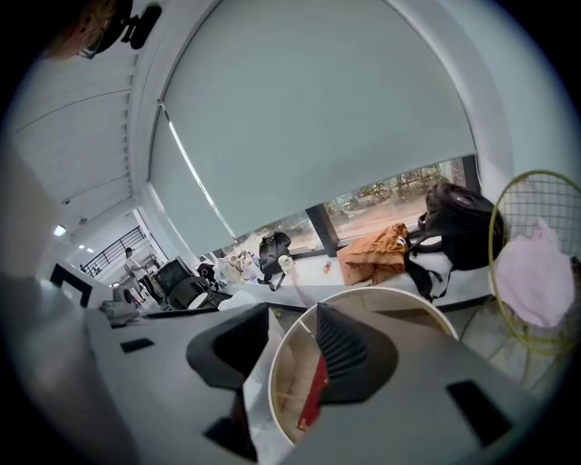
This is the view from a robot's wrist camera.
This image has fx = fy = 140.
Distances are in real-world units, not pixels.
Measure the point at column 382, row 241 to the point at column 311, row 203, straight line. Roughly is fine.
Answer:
Best guess: 41 cm.
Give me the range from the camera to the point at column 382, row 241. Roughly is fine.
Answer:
That's 60 cm.
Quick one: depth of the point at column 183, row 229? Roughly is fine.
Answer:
188 cm.
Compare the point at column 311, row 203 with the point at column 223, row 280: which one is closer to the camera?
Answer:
The point at column 311, row 203 is nearer.
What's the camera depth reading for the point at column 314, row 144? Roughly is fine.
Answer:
That's 56 cm.
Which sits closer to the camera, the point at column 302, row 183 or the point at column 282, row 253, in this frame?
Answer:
Going with the point at column 302, row 183.
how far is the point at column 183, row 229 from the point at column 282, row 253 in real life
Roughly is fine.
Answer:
Around 188 cm, point to point.
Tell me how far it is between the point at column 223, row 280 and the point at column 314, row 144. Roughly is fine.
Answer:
My estimate is 145 cm.
